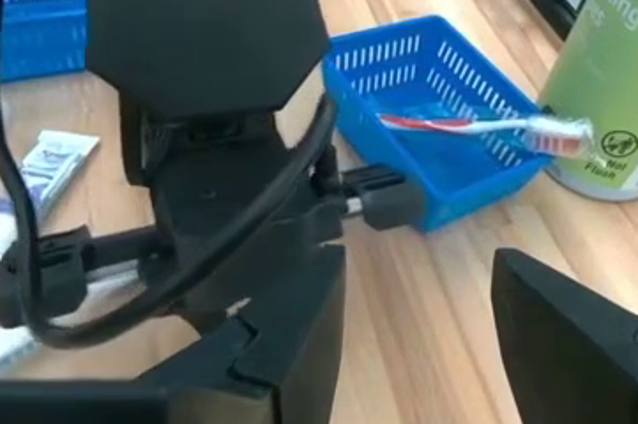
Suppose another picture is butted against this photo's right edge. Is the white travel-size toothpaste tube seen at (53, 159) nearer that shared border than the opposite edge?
no
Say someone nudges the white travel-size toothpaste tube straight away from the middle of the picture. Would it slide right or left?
left
